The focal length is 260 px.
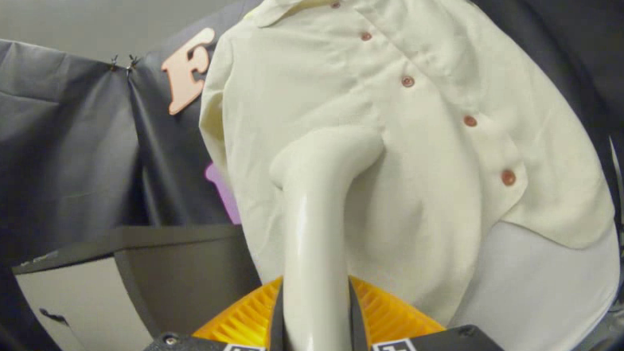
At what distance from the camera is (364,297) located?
115 millimetres

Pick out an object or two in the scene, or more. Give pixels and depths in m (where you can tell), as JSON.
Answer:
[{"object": "garment steamer", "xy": [313, 255]}, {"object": "black booth wall", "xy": [43, 135]}, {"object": "shirt", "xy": [409, 135], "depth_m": 0.234}, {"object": "grey cabinet", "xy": [122, 278], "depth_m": 0.116}]

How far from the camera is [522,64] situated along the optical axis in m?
0.21

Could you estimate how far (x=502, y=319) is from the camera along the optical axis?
15.0 centimetres

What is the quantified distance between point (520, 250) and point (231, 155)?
320 mm

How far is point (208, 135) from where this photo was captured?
31.0cm

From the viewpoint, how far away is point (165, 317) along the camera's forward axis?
12.1cm

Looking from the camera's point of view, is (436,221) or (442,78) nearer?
(436,221)

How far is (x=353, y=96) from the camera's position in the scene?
0.868 feet

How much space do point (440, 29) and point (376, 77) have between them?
139 millimetres

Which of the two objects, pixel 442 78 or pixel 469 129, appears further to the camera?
pixel 442 78

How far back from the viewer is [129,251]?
12.0cm

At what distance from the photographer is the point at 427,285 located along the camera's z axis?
181 millimetres

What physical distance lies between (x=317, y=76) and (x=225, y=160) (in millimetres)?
159

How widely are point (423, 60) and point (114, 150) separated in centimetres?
89.1

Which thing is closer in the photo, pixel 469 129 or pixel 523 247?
pixel 523 247

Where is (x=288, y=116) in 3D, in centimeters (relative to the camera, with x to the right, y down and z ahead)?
(-2.6, -7.3, 27.6)

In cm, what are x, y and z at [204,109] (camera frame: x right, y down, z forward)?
(-14.1, -9.8, 31.1)
